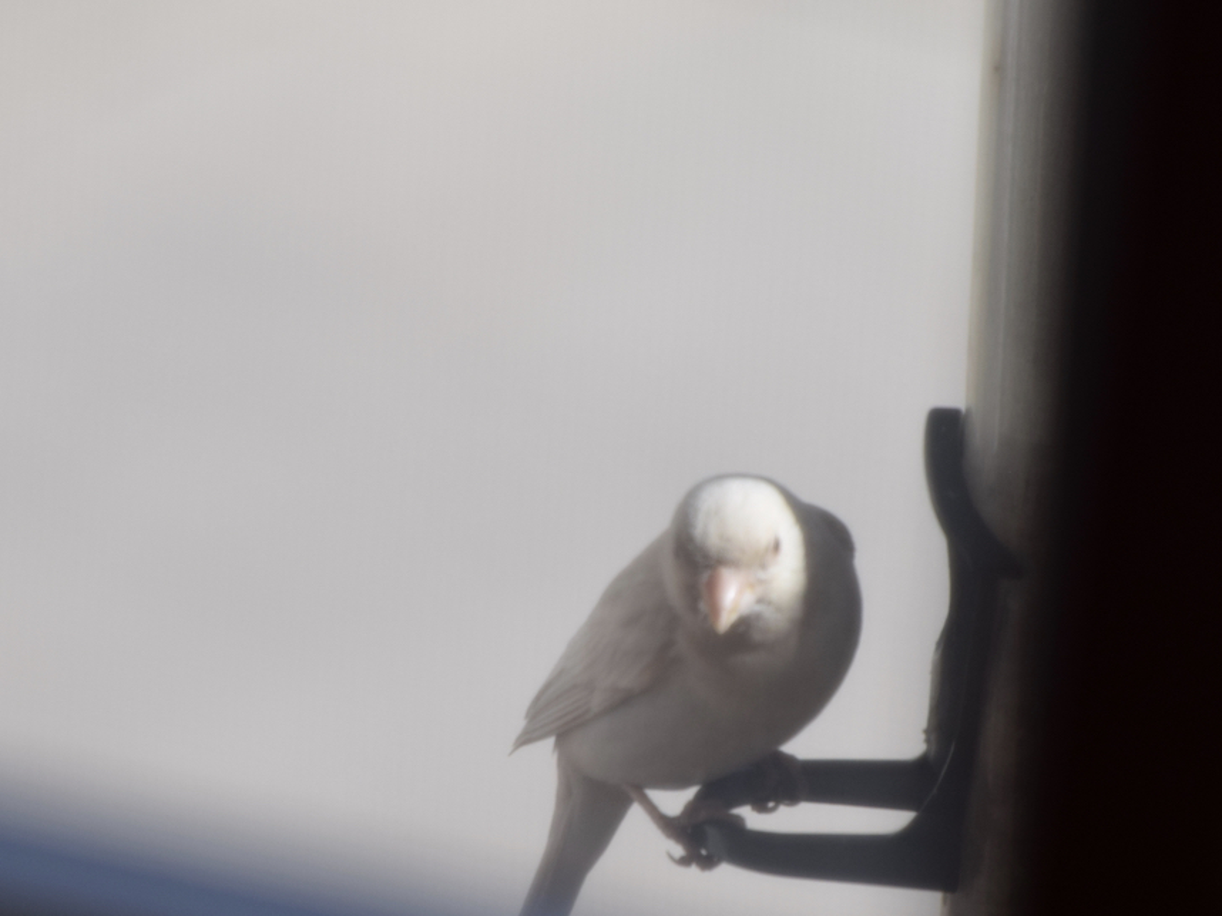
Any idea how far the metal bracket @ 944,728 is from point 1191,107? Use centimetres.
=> Somewhere around 13.6 centimetres.
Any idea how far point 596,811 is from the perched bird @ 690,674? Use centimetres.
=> Somewhere around 7.5 centimetres.
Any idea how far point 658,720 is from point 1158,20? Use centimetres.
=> Somewhere around 23.0 centimetres.
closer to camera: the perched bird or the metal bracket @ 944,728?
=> The metal bracket, by the look of it.
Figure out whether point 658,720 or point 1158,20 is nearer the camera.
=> Should be point 1158,20.
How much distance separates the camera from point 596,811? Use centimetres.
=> Maybe 52.3 centimetres.
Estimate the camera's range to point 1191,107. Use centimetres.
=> 32.4 centimetres.
